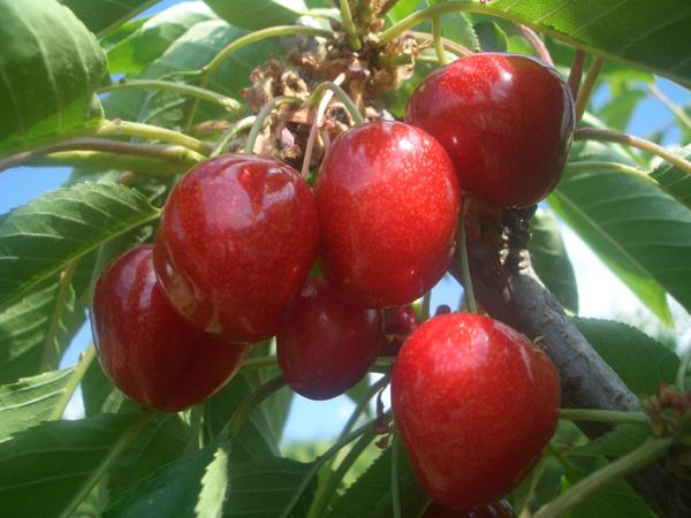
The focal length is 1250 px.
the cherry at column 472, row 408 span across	2.4 cm
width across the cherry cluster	6.2 cm
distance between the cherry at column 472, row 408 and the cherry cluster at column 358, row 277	2.2 cm
